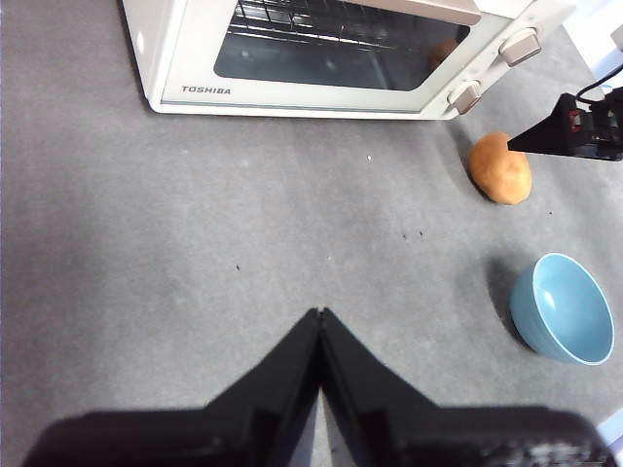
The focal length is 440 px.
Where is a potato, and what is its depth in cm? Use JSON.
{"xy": [501, 168], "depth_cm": 52.8}
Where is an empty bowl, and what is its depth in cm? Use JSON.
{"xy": [565, 306], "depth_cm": 51.3}
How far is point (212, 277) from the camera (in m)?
0.36
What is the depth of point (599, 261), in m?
0.62
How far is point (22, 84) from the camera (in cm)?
35.2
